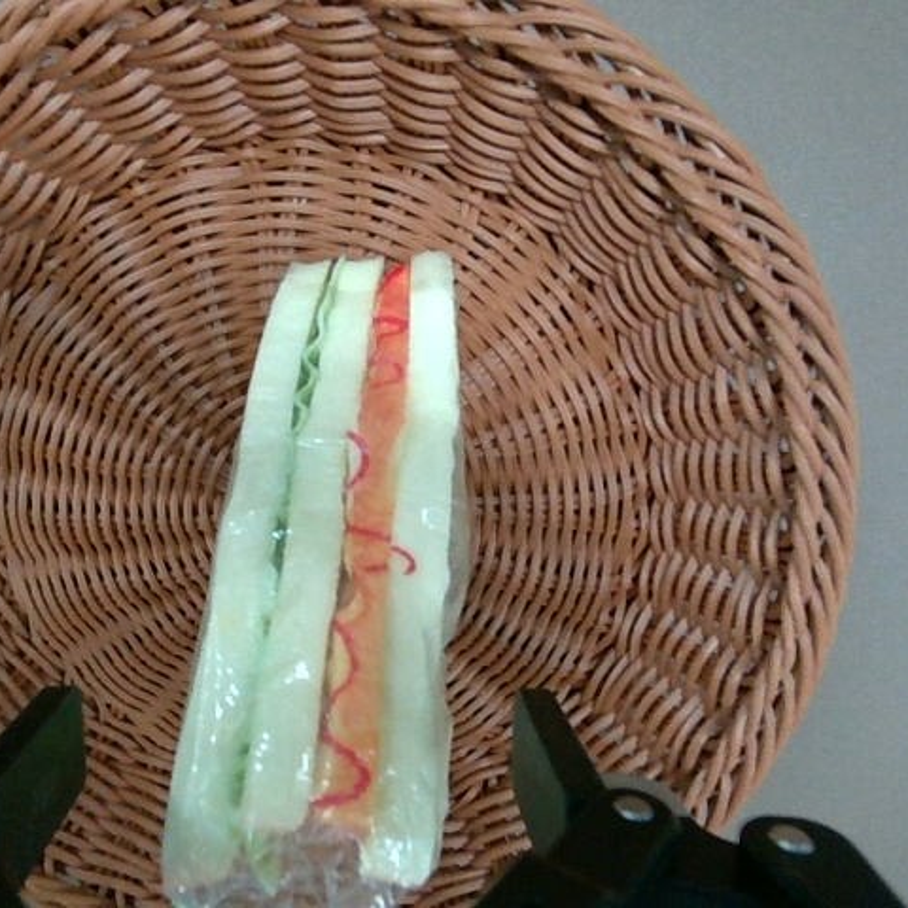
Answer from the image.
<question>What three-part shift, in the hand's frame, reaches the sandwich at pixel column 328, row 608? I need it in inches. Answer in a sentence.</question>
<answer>Move 0.2 inches right, 1.0 inches up and 0.5 inches back.</answer>
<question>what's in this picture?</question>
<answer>a plastic-wrapped sandwich, maybe a toy one, lies in a brown wicker basket on a grey surface, with black gripper jaws at the bottom of the view.</answer>
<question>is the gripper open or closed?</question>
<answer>open, jaws apart</answer>
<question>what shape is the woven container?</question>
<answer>it's round, with a curved rim.</answer>
